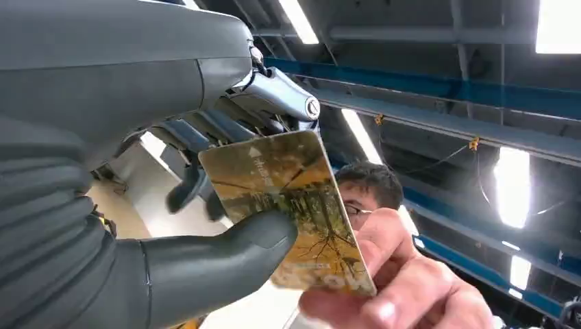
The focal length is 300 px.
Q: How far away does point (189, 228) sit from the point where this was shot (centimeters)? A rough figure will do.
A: 100
